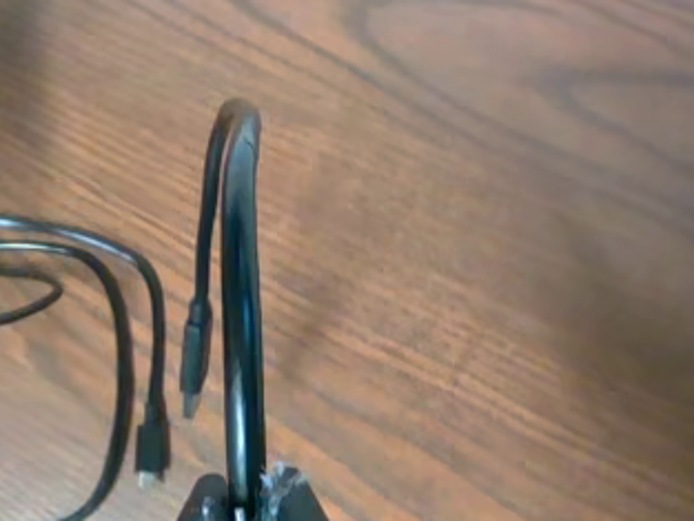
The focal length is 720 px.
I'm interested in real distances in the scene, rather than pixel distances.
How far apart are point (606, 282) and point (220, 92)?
0.678ft

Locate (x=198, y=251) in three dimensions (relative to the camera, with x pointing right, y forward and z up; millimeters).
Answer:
(-71, 336, 4)

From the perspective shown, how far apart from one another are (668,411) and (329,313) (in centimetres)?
14.7

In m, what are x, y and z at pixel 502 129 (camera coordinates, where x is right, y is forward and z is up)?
(0.073, 0.368, 0.063)

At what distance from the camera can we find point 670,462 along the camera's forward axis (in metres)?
0.31

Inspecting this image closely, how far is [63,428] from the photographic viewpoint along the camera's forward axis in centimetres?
30.4

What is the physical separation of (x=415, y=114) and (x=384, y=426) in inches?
6.14

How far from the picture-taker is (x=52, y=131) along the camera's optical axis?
36.0 cm

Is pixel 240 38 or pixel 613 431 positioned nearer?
pixel 613 431

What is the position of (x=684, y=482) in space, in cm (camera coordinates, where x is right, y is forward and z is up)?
(13.4, 31.0, -9.0)

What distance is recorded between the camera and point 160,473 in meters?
0.30

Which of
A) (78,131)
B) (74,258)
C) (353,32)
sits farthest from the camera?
(353,32)

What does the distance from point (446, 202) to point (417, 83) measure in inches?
2.68

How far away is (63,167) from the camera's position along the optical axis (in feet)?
1.16

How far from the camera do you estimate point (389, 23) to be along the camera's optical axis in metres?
0.39

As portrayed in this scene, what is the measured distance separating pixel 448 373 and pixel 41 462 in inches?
7.24

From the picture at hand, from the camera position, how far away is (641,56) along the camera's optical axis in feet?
1.27

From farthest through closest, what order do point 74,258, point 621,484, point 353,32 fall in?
point 353,32 → point 74,258 → point 621,484

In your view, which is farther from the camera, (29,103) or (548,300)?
(29,103)

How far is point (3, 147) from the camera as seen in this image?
1.168 ft

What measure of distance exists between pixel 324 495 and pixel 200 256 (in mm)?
122

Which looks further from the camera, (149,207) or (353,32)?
(353,32)

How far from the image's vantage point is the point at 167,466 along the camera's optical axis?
0.30 metres
